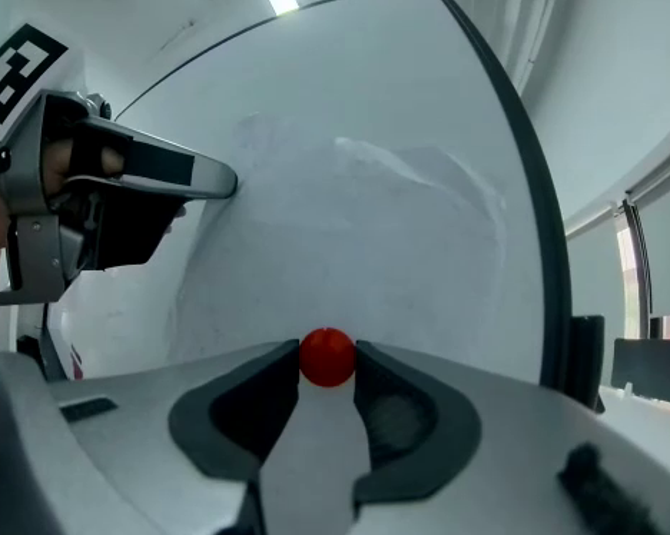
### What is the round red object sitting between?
The two dark gripper fingertips.

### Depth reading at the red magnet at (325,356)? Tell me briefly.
Roughly 10.1 centimetres from the viewpoint.

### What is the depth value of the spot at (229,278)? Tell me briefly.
Depth: 16.6 centimetres.

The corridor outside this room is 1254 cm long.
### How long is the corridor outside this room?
The corridor outside this room is 1254 cm long.

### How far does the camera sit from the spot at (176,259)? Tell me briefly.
That's 19.1 centimetres.

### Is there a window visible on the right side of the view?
Yes, there is.

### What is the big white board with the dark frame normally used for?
Writing and drawing with markers.

